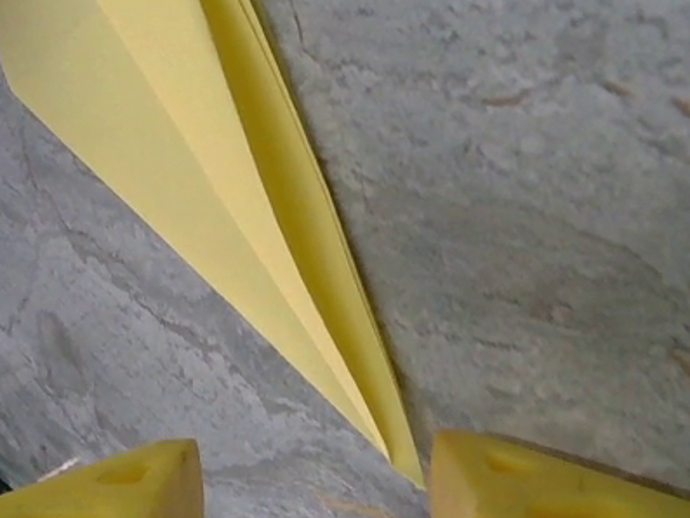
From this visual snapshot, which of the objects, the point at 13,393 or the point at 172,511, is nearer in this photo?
the point at 172,511

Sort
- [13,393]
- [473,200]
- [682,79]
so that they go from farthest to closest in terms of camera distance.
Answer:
[13,393], [473,200], [682,79]

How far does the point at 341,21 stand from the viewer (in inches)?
3.51

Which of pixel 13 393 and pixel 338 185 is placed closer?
pixel 338 185

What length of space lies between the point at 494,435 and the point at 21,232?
0.156m

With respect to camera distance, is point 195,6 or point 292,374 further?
point 292,374

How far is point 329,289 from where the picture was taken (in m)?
0.108

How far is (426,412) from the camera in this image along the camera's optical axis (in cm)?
10.6

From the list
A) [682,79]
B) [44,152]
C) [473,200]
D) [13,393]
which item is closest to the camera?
[682,79]

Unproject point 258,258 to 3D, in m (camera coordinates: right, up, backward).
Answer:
(-0.015, 0.000, -0.118)

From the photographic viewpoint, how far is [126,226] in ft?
0.494

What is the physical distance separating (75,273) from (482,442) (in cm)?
12.8

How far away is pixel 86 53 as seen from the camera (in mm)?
135

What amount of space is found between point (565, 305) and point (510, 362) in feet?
0.042

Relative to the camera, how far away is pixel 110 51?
12.8 cm

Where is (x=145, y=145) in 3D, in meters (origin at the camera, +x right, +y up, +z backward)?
(-0.040, 0.023, -0.132)

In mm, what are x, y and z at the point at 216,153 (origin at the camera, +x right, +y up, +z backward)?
(-22, 18, -116)

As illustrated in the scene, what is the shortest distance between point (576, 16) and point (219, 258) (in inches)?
3.13

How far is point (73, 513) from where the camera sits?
0.072 metres

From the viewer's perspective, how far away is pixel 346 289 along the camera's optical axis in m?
0.105

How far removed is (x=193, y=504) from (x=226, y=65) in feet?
0.213

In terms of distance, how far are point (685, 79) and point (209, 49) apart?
0.232 feet

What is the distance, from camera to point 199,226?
5.08 inches
